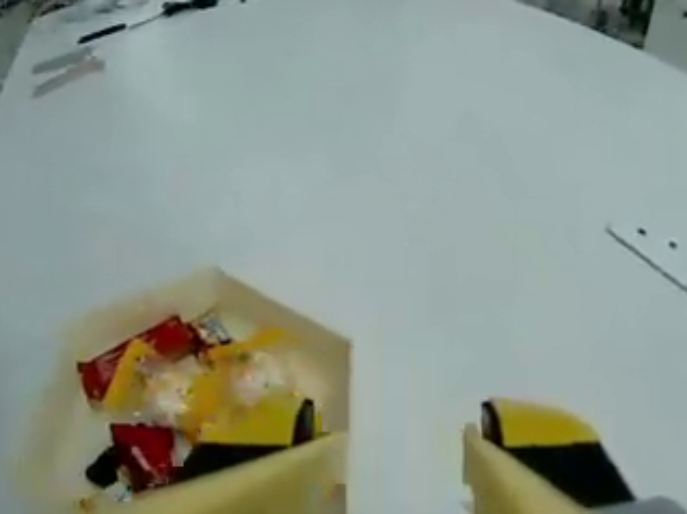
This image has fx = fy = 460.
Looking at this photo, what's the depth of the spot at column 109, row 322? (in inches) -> 11.0 inches
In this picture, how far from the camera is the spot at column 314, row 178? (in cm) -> 41.9 centimetres
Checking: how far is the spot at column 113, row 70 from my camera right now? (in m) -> 0.655 metres
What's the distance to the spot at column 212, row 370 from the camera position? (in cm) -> 26.3 centimetres
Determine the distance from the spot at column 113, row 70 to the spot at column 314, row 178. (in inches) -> 19.6 inches
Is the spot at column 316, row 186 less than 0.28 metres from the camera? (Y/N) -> N
